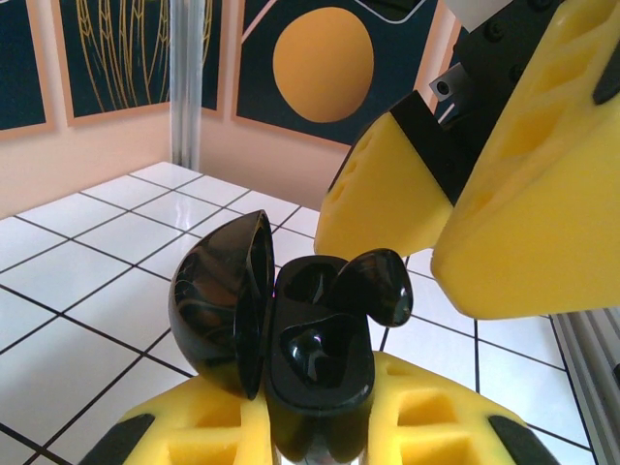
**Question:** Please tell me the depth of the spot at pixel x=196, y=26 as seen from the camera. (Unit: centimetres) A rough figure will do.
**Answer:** about 67cm

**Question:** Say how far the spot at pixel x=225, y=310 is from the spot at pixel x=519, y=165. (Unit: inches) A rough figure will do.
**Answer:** about 2in

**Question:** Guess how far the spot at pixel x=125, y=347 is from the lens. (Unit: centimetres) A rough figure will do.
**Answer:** about 35cm

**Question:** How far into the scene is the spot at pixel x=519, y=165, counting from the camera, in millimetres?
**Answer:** about 61mm

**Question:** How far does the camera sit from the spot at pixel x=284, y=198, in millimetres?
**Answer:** about 756mm

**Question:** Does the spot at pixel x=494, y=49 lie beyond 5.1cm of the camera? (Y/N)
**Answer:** Y

